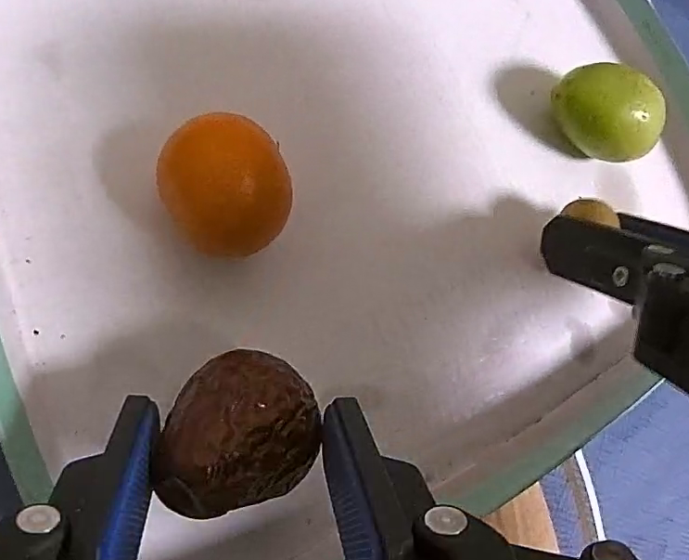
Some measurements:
Let me know how far beyond the point at 263,538 the point at 485,419 sits along the viewing direction. In cm, please.
=> Approximately 3 cm
So how far away from us is the point at 195,443 in this picture? In cm, please.
=> Approximately 10 cm
How far does the camera sit from the point at 534,26? In cm, please.
=> Approximately 23 cm
What's the straight distance from the point at 444,190 over to the point at 343,302? In cm, please.
=> Approximately 5 cm
Distance of the point at 444,190 from the lens? In cm, please.
=> Approximately 18 cm
Of the point at 343,302 and the point at 648,332, which has the smaller depth?
=> The point at 648,332
